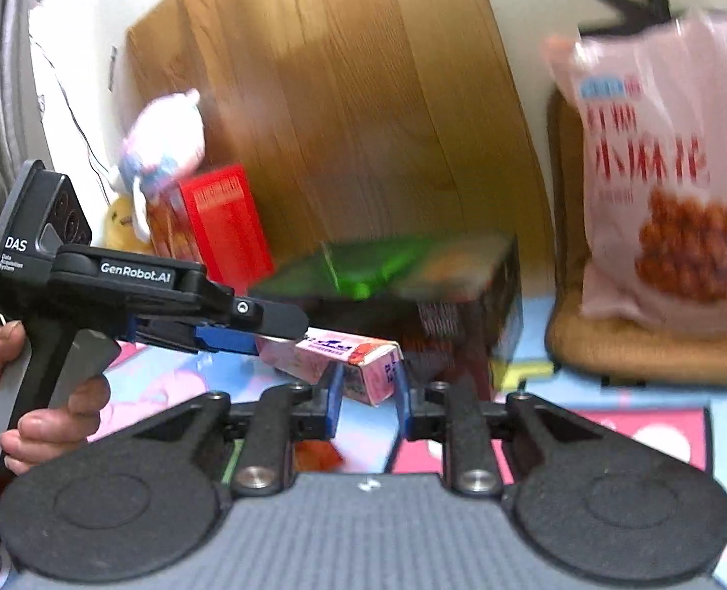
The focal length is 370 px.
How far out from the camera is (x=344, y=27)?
1.068 ft

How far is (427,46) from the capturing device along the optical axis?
0.29 m

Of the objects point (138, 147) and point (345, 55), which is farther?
point (138, 147)

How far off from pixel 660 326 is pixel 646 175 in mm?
116

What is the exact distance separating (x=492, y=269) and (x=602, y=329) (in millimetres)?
114

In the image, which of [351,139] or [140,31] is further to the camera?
[140,31]

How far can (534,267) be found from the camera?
0.37 meters

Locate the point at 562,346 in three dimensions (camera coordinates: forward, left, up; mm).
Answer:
(253, -150, -40)

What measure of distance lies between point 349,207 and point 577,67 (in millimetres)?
306

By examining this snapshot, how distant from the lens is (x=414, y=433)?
0.09 m

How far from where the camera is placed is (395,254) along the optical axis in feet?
1.03

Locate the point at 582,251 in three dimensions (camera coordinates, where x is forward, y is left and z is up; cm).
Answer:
(31.9, -21.3, 4.0)

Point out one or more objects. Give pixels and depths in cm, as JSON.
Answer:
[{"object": "red box", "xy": [225, 219], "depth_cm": 45.3}, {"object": "woven chair seat", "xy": [653, 350], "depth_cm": 20.3}, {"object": "dark open box", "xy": [406, 270], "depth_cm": 26.9}, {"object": "pink snack bag", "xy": [678, 184], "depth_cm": 18.2}, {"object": "plush toy", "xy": [164, 134], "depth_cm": 43.0}]

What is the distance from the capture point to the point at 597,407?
19.5 centimetres

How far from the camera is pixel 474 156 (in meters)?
0.34

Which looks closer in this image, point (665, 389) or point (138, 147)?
point (665, 389)

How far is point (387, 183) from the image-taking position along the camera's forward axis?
15.98 inches

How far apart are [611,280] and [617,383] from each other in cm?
9.9
